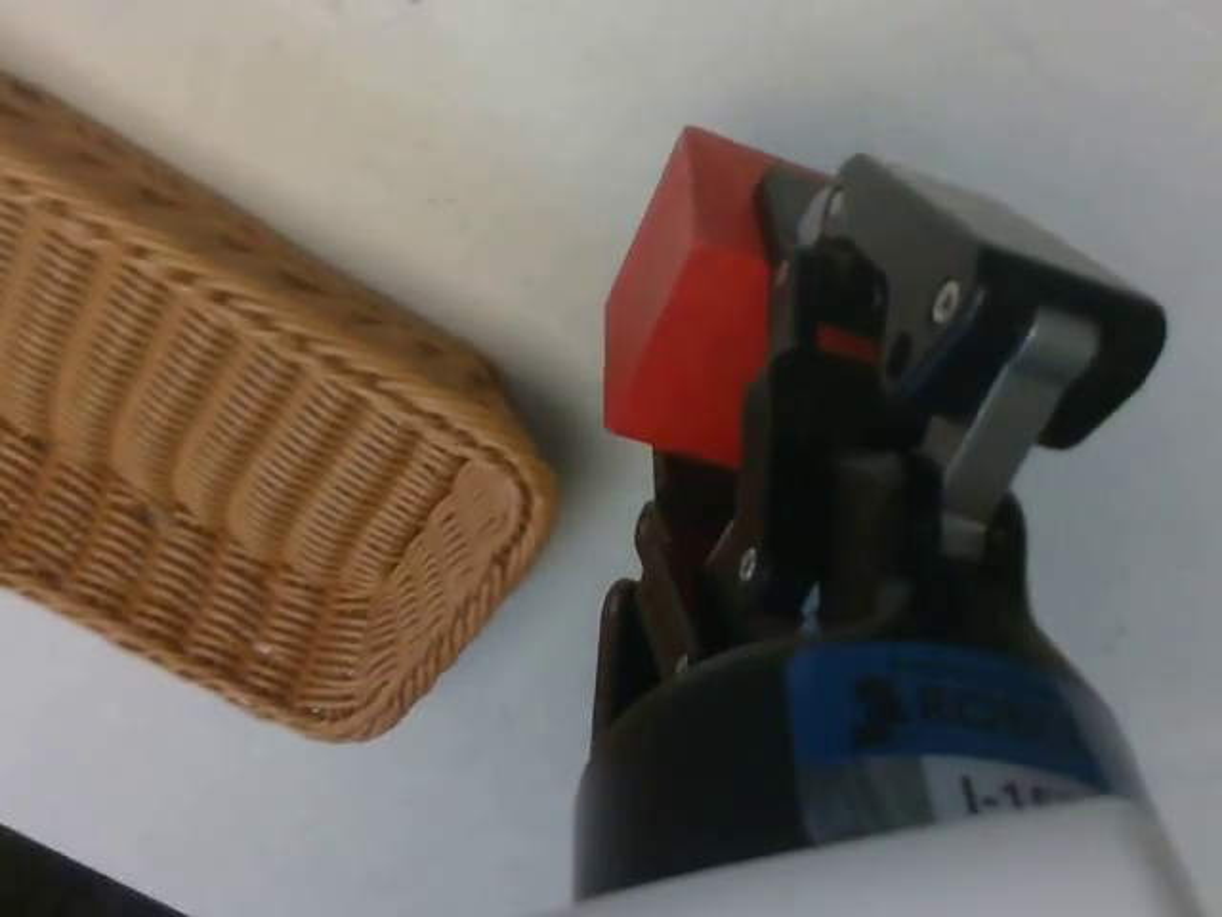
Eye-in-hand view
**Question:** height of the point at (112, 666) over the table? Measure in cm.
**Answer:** Its height is 0.0 centimeters.

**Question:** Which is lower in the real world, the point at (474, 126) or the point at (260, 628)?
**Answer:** It's the point at (474, 126).

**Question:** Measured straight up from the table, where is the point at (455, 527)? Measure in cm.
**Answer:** Its height is 2.9 centimeters.

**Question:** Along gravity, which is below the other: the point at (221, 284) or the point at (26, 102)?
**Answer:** The point at (26, 102) is lower.

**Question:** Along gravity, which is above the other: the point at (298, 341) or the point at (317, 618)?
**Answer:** The point at (298, 341) is higher.

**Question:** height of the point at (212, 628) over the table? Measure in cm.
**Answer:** It's 4.4 centimeters up.

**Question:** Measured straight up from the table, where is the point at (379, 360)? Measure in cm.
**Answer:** Its height is 5.9 centimeters.

